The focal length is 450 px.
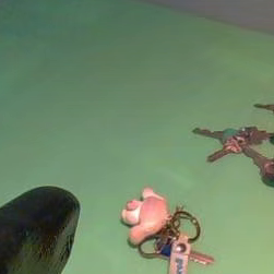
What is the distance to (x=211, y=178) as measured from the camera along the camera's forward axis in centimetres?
40.5

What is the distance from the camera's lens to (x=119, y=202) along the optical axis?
1.278 ft

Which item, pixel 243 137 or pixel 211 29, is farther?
pixel 211 29

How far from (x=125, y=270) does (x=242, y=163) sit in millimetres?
157

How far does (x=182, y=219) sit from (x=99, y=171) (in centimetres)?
9.6

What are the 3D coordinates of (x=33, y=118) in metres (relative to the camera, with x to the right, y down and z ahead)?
(-0.110, -0.018, 0.484)

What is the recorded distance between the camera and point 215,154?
0.427m

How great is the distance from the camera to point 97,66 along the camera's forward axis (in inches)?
21.78

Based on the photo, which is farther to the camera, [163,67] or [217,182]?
[163,67]

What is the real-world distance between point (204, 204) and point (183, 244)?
0.050 m

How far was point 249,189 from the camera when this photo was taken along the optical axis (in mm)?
393

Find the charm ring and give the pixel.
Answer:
[160,235]

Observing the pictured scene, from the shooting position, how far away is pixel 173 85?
51.5cm

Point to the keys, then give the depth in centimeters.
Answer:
(241, 142), 43.6 centimeters

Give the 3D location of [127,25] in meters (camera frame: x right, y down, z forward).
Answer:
(-0.013, -0.152, 0.622)

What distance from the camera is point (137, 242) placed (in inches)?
13.77

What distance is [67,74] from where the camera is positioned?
542mm

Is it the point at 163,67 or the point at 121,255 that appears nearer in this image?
the point at 121,255

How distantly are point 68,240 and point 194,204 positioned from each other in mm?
291
